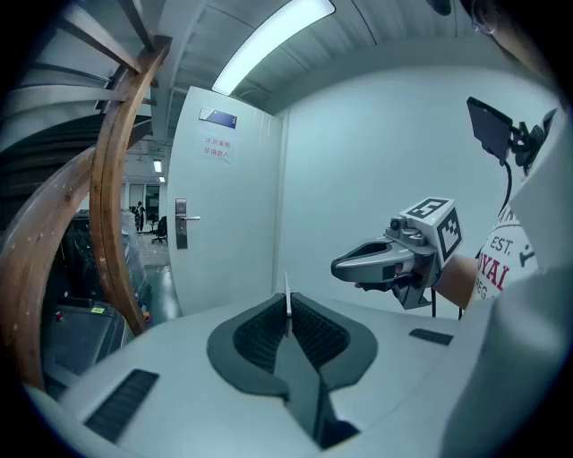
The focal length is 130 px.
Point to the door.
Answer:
(224,215)

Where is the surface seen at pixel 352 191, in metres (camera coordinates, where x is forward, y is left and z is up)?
(0.839, -0.441, 0.247)

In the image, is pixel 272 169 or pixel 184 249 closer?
pixel 184 249

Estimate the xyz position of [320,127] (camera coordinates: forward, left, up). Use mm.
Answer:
(943, -275, 834)

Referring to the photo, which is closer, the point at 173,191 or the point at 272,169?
the point at 173,191

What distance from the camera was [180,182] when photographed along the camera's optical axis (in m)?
0.75

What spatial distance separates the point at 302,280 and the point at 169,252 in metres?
1.06

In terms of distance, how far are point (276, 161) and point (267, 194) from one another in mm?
347

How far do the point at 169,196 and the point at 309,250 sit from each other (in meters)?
1.10

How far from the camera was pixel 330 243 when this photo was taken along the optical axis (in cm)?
96.4

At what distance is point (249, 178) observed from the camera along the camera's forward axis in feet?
3.53

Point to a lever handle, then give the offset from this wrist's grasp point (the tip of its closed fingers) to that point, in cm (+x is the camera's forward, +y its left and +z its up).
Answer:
(192,218), offset (70.8, 65.0, 12.0)

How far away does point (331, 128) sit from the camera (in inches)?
34.67

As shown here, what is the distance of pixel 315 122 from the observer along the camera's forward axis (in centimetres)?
96.2

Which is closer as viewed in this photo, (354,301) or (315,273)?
(354,301)

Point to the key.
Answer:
[288,308]

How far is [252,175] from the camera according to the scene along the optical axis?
108.9cm

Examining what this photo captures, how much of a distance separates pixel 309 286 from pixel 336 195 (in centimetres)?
78.1

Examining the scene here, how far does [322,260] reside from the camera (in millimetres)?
1012

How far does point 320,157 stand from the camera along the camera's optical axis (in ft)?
3.17
